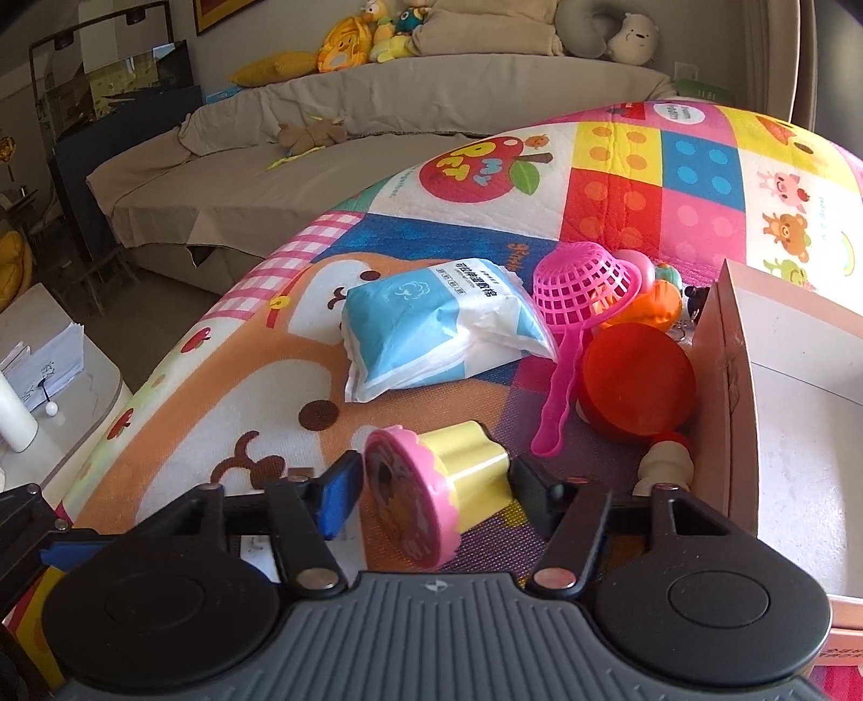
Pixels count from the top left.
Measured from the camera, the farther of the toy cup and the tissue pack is the tissue pack.
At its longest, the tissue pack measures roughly 10.4 centimeters.
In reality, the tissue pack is 6.8 centimeters wide.
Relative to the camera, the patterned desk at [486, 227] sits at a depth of 36.8 centimeters.
